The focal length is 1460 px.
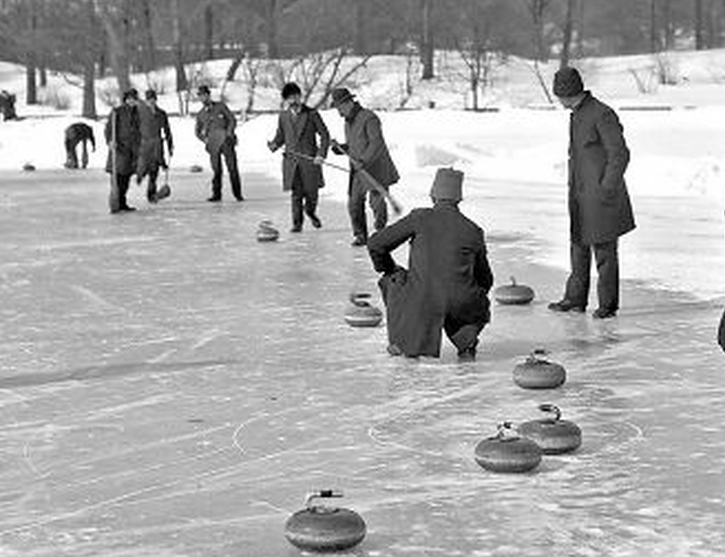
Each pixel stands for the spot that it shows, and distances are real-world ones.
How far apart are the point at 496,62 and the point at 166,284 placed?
88.2ft

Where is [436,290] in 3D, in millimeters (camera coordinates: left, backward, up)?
(-394, -7802, -63)

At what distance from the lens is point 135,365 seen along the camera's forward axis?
7896 mm

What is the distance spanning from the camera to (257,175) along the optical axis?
942 inches

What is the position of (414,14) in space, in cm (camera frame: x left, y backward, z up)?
(-121, -3387, 618)

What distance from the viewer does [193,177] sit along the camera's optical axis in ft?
77.2

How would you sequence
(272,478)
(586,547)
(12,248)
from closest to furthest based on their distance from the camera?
(586,547)
(272,478)
(12,248)

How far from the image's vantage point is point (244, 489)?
5.42 meters

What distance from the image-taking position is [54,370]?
778 centimetres

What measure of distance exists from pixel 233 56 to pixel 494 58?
7129mm

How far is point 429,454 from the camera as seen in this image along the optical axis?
5.90 metres

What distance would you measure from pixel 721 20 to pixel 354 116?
34.6 meters

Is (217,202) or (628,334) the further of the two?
(217,202)

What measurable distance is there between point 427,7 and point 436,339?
88.1ft

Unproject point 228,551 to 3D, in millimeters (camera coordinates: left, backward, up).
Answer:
(418, -4665, -852)

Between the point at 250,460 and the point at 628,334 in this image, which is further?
the point at 628,334

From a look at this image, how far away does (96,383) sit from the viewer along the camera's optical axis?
7.43 meters

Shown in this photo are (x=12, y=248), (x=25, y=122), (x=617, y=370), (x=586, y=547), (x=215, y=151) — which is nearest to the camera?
(x=586, y=547)

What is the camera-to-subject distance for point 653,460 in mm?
5759

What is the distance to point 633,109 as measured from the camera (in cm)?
3294

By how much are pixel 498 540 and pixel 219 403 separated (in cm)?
246

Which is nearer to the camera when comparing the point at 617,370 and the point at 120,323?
the point at 617,370

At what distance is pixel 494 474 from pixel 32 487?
1.71 meters
